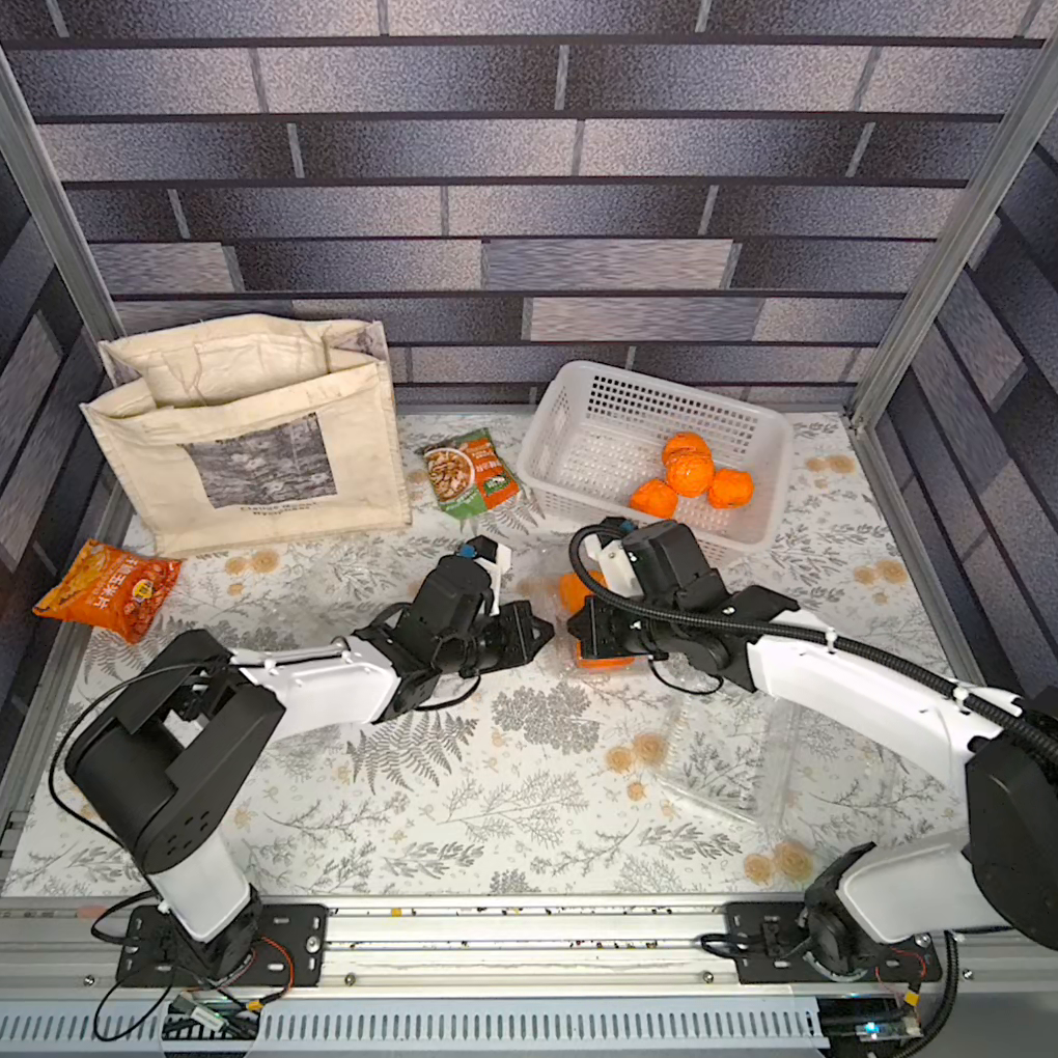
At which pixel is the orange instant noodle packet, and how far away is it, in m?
(107, 587), 0.974 m
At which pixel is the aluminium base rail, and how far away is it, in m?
(533, 974), 0.749 m
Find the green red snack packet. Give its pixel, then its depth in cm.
(468, 474), 112.5 cm
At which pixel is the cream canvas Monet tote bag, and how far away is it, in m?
(225, 432), 0.871 m
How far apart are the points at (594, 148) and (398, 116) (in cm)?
25.0
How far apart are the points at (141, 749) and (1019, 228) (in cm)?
110.4
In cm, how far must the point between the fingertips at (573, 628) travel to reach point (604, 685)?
11.6
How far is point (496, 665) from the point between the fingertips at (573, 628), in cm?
11.7
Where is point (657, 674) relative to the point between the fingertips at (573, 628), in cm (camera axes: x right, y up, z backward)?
6.9, -2.5, 11.4
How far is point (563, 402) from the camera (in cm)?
115.3
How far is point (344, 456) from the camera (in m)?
0.979
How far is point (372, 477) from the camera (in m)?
1.017
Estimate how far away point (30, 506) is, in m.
0.960
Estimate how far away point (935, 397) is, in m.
1.100
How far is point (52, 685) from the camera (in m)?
0.989
